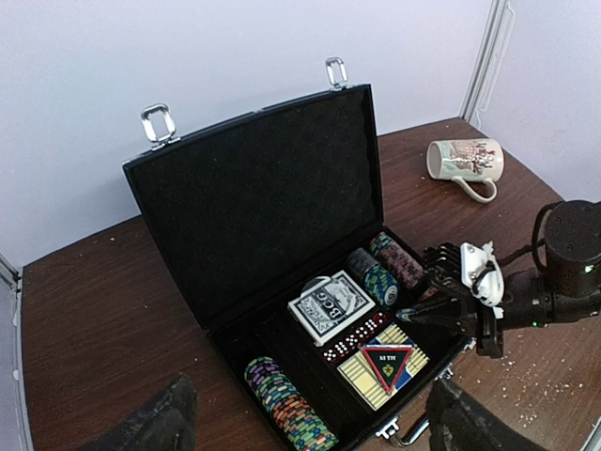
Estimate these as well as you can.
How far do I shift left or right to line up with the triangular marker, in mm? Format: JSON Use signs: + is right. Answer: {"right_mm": 86}
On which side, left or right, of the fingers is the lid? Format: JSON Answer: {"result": "left"}
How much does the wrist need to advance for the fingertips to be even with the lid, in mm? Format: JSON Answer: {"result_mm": 252}
